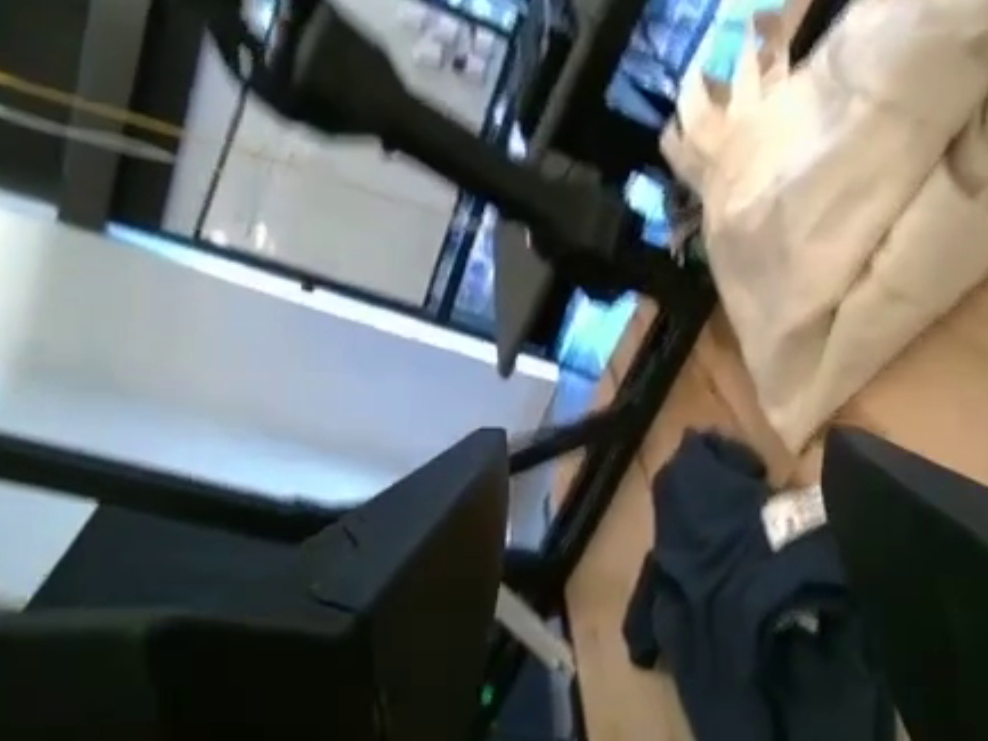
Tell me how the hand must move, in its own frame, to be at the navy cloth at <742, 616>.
6.8 centimeters right; 24.0 centimeters down; 23.8 centimeters forward
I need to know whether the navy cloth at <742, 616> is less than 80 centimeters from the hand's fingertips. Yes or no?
yes
